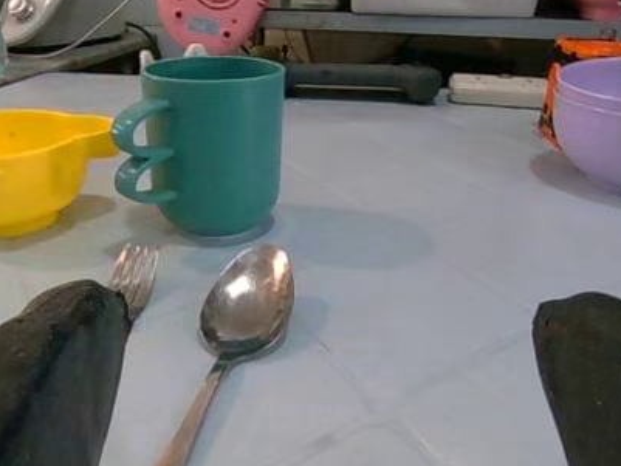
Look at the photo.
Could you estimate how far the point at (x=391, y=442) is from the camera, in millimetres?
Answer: Close to 211 millimetres.
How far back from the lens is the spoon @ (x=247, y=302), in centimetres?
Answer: Roughly 25.3 centimetres from the viewpoint.
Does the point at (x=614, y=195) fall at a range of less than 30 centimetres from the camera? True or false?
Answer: false
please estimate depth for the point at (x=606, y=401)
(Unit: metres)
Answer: It's 0.082 metres away.
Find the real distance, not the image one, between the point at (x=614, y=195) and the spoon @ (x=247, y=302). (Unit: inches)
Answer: Somewhere around 12.1 inches.
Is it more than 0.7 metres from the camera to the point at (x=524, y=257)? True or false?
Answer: false
